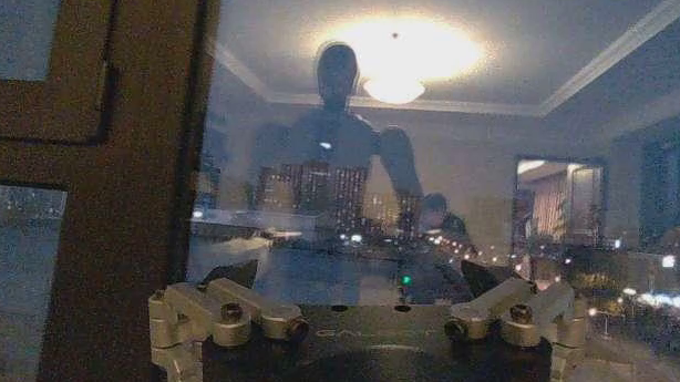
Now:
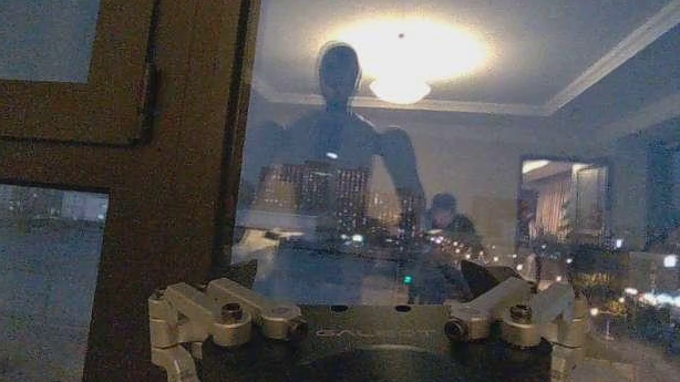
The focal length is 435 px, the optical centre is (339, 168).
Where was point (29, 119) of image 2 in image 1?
out of view
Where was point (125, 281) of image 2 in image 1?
[81, 278]
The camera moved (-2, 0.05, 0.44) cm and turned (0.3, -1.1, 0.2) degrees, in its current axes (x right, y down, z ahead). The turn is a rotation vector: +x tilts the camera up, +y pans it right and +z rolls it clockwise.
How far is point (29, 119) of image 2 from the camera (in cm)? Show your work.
In image 1: out of view, so can't triangulate
Estimated depth: about 24.1 cm
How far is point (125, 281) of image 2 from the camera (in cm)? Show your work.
In image 1: (81, 278)
Lens distortion: small
Without the rotation = (81, 278) rotated by (-0.3, 1.1, -0.2) degrees = (92, 280)
Disparity in x = 92 - 125 = -33 px
Pixels from centre = 92 - 339 = -247 px
Depth = (focal length * move right - pixels from centre * move ahead) / disparity = (435 * (-2) - (-247) * 0.44) / (-33) = (-870 - (-108.68)) / (-33) = -761.32 / (-33) = 23.1 cm
